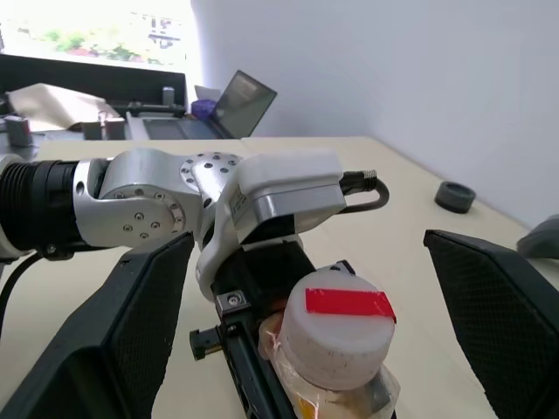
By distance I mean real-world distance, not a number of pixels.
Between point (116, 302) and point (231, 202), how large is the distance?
81 millimetres

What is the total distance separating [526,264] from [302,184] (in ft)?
0.242

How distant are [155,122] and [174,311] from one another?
1.029 meters

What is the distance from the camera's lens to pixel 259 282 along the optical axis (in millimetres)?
157

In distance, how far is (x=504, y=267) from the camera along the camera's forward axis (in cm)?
7.2

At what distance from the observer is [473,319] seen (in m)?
0.079

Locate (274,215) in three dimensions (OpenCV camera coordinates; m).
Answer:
(-0.001, 0.002, 0.119)

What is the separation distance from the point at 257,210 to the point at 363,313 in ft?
0.167

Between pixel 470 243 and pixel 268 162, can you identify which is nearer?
pixel 470 243

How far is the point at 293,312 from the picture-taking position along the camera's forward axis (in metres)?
0.117

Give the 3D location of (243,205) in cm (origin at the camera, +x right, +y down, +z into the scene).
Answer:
(-1.3, -0.2, 13.0)

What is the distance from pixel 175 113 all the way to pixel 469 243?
1.100m

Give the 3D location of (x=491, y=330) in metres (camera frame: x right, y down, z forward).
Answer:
(0.046, 0.026, 0.073)

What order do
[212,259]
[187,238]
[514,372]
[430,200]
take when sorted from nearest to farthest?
[514,372], [187,238], [212,259], [430,200]

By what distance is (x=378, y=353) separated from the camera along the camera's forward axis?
0.359 ft

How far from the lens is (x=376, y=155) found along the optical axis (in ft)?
2.560

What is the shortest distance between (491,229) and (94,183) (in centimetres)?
59.5

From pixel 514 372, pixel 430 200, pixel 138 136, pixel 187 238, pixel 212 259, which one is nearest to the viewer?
pixel 514 372

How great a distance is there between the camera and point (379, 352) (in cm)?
10.9

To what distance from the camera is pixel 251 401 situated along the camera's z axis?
0.420 feet

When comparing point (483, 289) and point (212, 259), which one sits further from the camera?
point (212, 259)

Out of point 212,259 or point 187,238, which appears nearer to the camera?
point 187,238

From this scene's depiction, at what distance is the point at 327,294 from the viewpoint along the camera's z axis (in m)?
0.121
